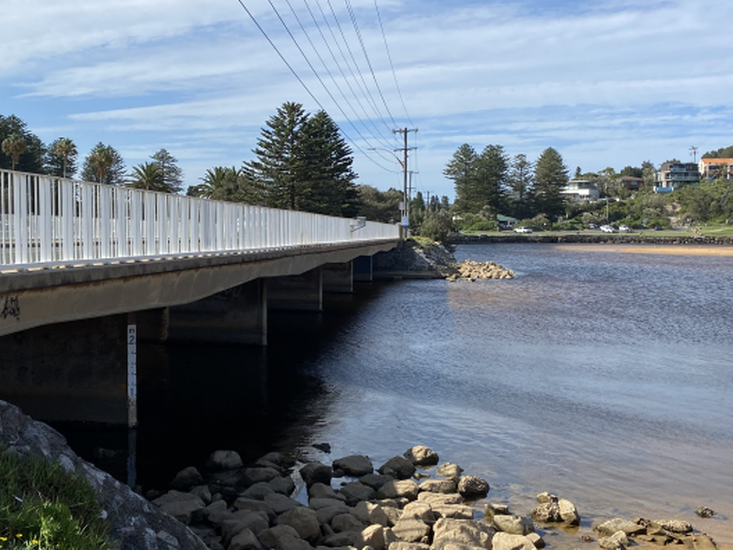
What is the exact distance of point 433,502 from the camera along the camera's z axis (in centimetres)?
1129

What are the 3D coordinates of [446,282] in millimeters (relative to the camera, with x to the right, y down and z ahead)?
(5560, 538, 59438)

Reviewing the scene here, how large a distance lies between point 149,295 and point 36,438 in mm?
6739

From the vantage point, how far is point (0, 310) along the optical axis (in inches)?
357

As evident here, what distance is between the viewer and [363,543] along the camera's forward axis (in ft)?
30.8

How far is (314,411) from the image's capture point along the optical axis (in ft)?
58.1

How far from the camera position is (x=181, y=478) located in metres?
12.0

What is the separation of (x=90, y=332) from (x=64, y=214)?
377 centimetres

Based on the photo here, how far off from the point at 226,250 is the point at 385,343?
1035cm

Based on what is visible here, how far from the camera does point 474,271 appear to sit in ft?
207

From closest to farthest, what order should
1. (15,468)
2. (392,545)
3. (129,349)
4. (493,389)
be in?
(15,468) → (392,545) → (129,349) → (493,389)

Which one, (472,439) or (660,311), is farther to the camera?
(660,311)

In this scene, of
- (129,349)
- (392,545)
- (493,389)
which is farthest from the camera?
(493,389)

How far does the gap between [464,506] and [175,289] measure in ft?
22.9

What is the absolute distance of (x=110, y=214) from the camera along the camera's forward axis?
41.5 ft

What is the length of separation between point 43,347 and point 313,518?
685cm

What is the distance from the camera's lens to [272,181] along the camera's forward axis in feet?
257

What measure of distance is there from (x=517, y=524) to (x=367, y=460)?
3.50 meters

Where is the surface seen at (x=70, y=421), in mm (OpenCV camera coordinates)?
(-5276, 2617, 14363)

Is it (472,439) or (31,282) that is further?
(472,439)

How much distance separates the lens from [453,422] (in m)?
16.9

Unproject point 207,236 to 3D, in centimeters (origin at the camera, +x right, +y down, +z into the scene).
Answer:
(-354, -85, 1825)

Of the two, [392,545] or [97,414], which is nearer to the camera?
[392,545]
